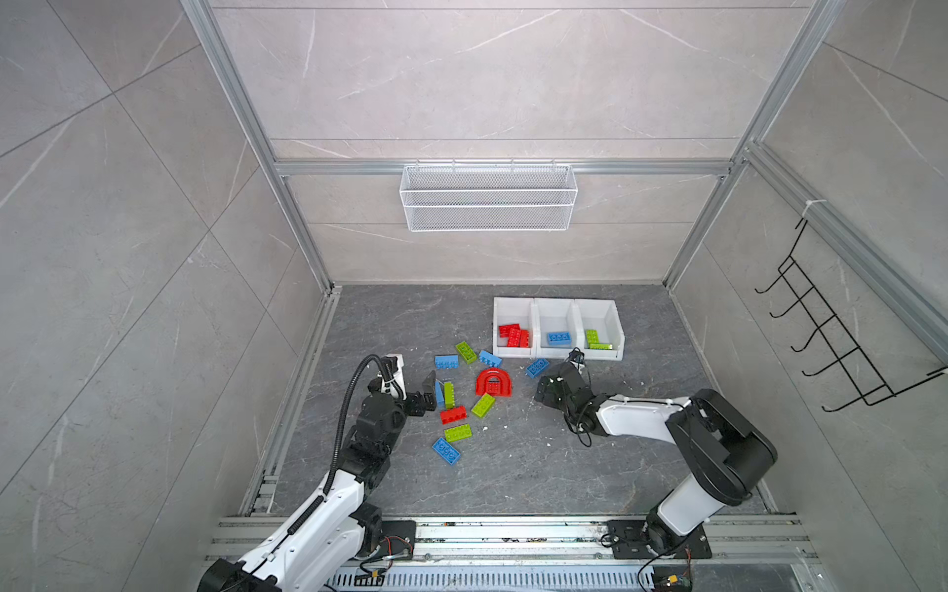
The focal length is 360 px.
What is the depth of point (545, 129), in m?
0.873
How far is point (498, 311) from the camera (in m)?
1.080
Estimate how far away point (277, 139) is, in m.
0.898
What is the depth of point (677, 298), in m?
1.259
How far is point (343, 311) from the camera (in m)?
1.163
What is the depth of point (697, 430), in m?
0.477
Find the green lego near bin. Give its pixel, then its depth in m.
(591, 336), 1.079 m
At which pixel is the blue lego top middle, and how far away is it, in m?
(485, 357), 1.010 m
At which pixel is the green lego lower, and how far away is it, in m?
(456, 433), 0.891 m
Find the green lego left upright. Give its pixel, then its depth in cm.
(449, 388), 95.6 cm
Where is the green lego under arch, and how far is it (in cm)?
(486, 402), 93.7 cm
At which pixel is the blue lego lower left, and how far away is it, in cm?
(450, 454), 84.9 cm
